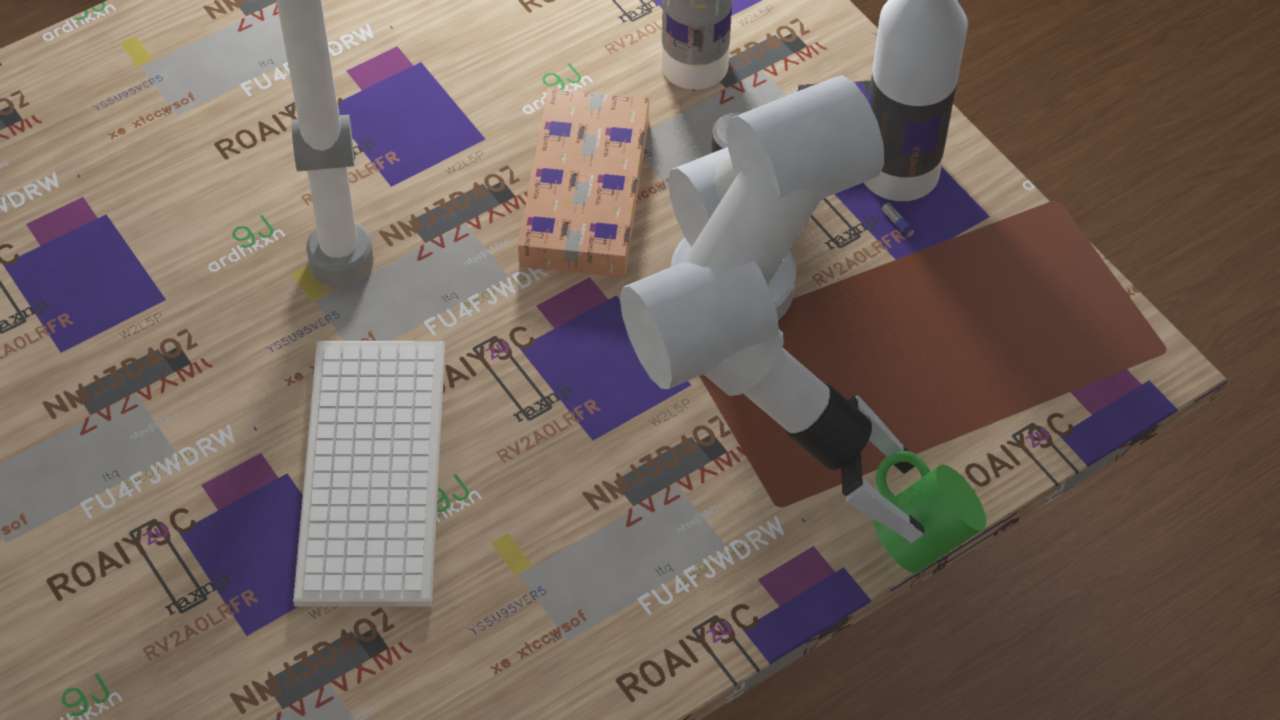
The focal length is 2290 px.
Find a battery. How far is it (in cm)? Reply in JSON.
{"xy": [898, 220], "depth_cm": 244.0}
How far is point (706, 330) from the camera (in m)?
1.993
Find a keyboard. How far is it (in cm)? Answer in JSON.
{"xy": [371, 475], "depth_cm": 224.5}
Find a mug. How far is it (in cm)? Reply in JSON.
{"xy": [933, 509], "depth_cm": 211.8}
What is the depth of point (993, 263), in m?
2.421
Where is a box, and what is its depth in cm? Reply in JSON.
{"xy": [584, 183], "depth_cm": 242.8}
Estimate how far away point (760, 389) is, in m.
2.053
